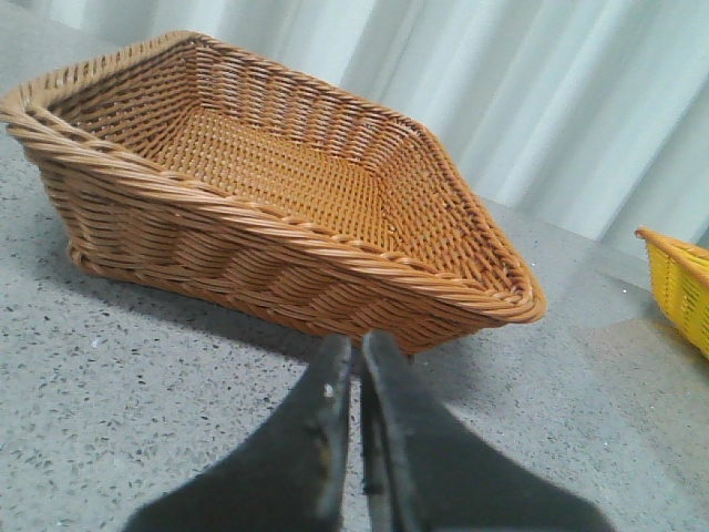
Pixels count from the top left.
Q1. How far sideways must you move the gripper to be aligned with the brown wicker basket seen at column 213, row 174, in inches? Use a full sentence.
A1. The lateral offset of the brown wicker basket seen at column 213, row 174 from the gripper fingertips is 3.5 in left.

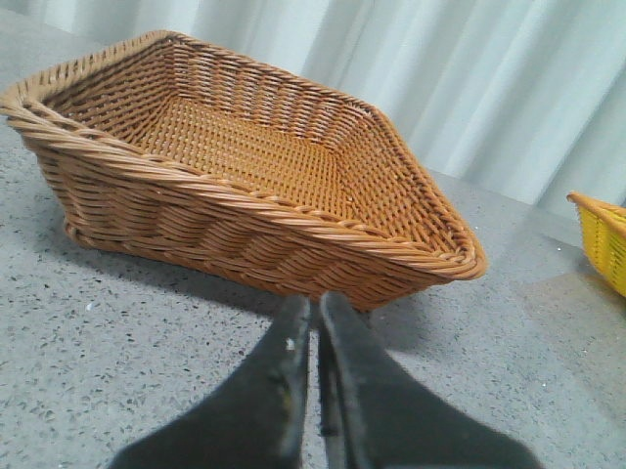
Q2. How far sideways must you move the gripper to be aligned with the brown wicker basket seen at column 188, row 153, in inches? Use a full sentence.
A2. The lateral offset of the brown wicker basket seen at column 188, row 153 from the gripper fingertips is 3.5 in left.

